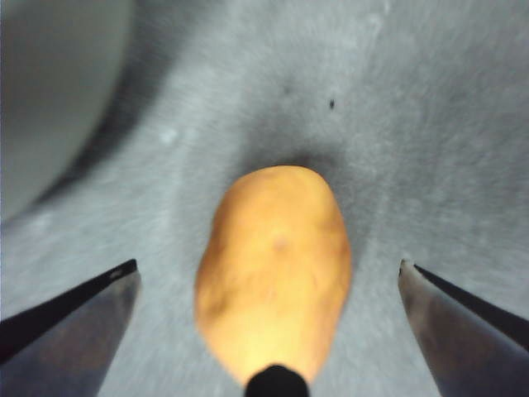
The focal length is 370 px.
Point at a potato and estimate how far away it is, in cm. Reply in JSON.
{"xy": [274, 273], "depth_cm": 13.1}
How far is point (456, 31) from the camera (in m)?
0.19
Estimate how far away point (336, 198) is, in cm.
19.1
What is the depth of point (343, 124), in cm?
19.2
